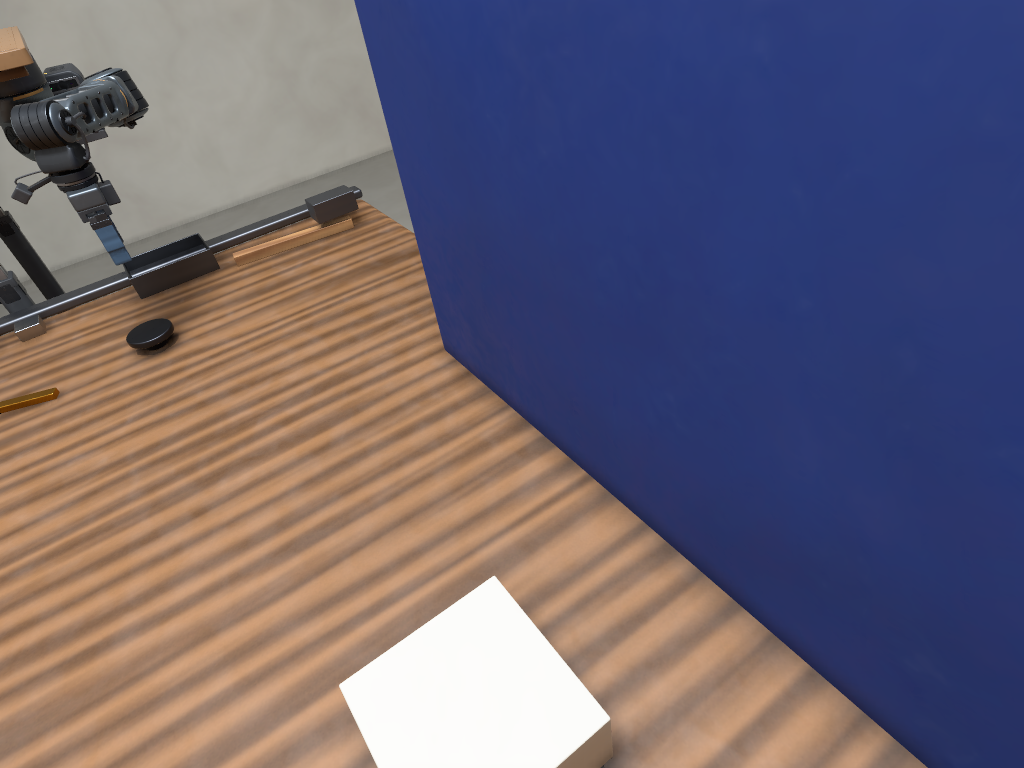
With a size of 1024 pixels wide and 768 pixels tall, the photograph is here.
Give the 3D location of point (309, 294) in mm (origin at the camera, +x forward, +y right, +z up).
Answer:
(1327, -445, 197)

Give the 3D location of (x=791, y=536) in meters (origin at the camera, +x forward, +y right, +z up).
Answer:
(0.539, 0.249, -0.136)

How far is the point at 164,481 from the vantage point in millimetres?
940

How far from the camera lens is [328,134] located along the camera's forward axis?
443.3cm

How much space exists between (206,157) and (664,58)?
442.1 cm

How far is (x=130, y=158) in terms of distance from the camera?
3.810 m

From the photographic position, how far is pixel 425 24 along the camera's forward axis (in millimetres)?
641

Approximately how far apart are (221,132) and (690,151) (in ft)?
14.494

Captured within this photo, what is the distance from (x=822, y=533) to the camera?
504 millimetres

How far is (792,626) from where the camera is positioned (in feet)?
1.980

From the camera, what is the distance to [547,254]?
2.151 feet

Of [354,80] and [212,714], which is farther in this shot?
[354,80]

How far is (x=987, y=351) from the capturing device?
32.9 centimetres

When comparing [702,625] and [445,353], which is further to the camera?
[445,353]

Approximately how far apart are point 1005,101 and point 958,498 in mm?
238

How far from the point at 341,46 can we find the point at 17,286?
349.9cm

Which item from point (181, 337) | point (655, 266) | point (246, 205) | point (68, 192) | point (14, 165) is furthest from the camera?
point (246, 205)

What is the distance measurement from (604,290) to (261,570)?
569 mm

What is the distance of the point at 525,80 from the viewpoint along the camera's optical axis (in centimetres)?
54.7

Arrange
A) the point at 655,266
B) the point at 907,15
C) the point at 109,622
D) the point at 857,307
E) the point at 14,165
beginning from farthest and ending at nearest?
the point at 14,165, the point at 109,622, the point at 655,266, the point at 857,307, the point at 907,15

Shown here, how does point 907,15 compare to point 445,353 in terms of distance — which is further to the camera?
point 445,353

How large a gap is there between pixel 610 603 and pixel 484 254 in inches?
17.85

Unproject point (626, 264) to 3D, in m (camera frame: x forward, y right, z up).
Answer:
(0.551, 0.104, 0.109)
